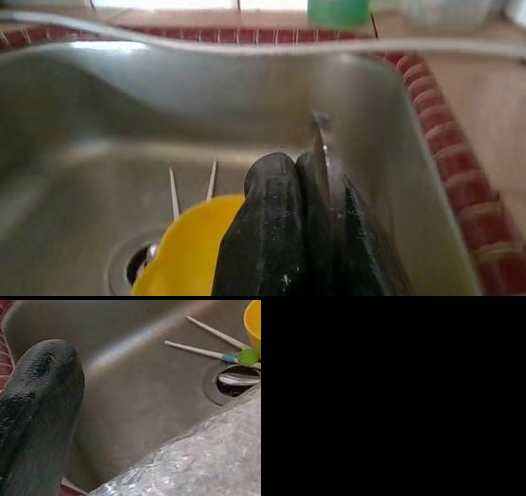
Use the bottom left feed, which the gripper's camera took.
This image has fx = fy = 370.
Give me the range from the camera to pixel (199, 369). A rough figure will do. roughly 0.44 meters
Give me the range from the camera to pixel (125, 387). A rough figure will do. roughly 0.46 meters
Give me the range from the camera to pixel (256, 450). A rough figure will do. roughly 0.13 meters
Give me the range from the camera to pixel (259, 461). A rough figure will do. roughly 0.13 meters
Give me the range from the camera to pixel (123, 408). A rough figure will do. roughly 0.44 meters
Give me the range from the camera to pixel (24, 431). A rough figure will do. roughly 0.07 meters
